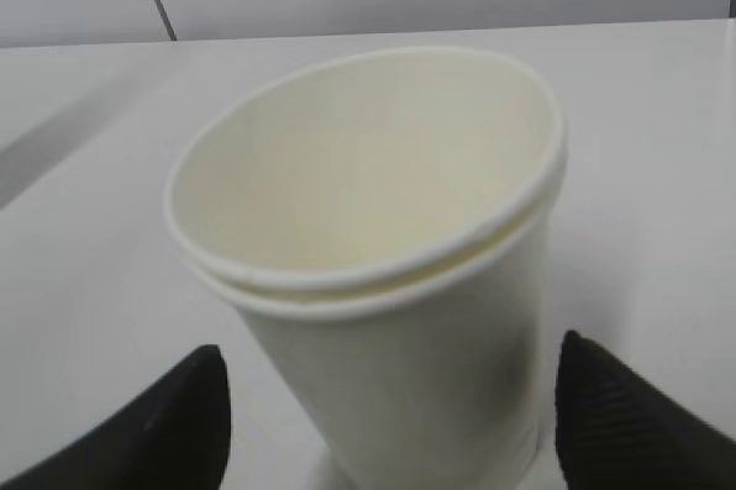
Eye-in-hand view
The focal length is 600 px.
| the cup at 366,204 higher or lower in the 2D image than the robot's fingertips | Higher. |
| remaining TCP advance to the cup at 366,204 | 3.8 centimeters. |
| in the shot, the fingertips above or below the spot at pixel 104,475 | Above. |
